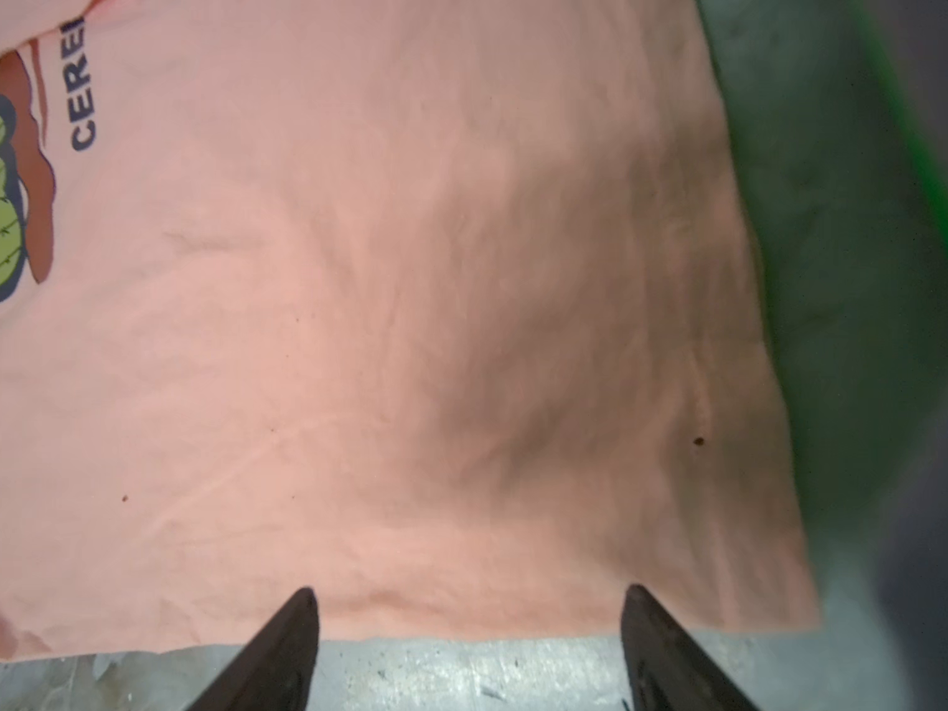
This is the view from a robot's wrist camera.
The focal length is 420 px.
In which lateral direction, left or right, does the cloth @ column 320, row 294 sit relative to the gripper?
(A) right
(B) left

(B)

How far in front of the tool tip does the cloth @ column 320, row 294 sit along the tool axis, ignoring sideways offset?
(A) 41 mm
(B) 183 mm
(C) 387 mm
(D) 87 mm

(D)

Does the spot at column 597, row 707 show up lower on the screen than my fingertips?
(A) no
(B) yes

(B)

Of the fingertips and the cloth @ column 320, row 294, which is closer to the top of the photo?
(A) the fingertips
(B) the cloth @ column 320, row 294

(B)

